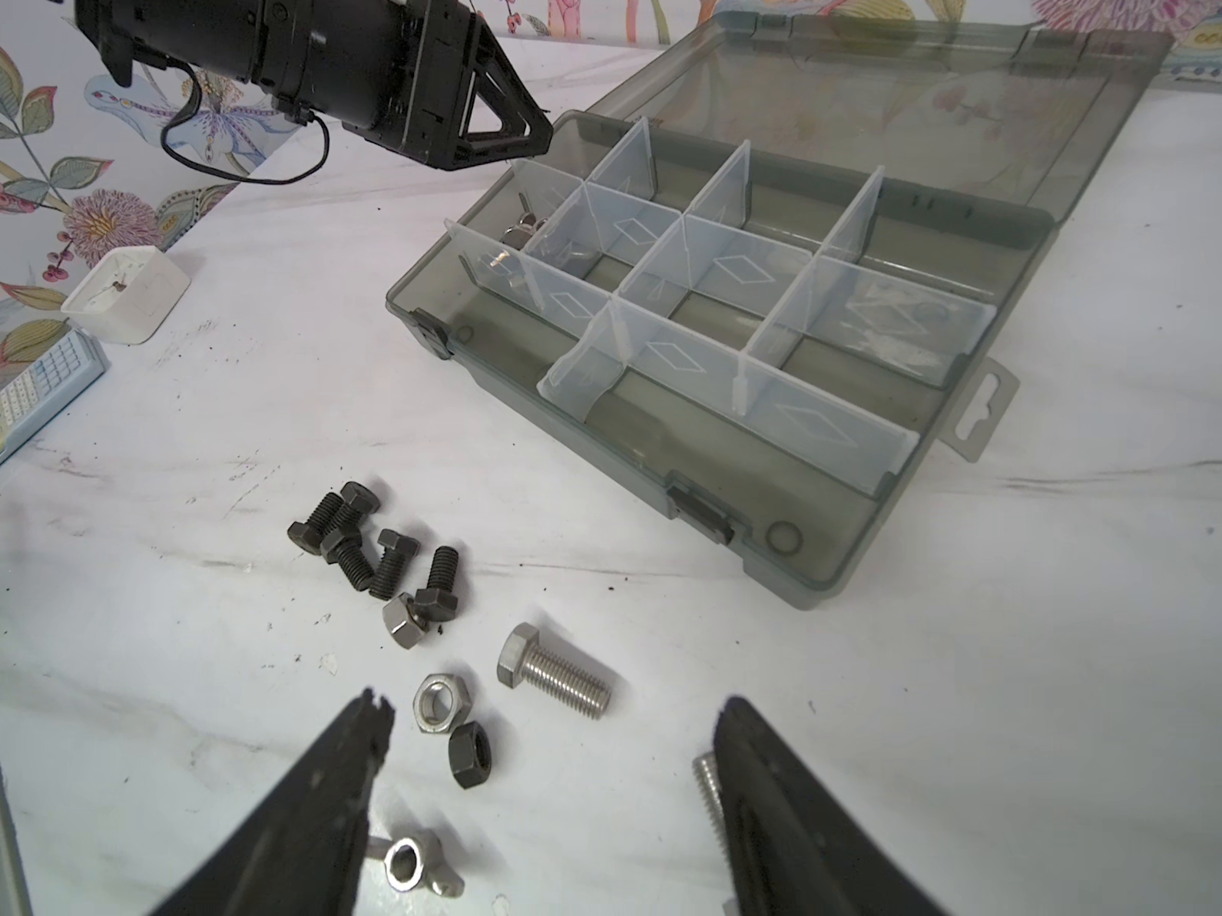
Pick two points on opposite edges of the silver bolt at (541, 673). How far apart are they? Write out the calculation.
Real size ≈ 4.9 cm
Edge pixels: (504, 643), (596, 718)
Size in the image = √((596 − 504)² + (718 − 643)²) = 119 px
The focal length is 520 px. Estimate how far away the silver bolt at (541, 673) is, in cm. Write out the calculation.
Depth = focal length × real size ÷ size in the image = 520 × 4.9 ÷ 119 = 21.4 cm
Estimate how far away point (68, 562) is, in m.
0.39
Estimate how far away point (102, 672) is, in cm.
32.5
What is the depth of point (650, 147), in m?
0.35
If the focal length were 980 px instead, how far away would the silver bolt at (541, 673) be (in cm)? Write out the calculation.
Depth = focal length × real size ÷ size in the image = 980 × 4.9 ÷ 119 = 40.4 cm
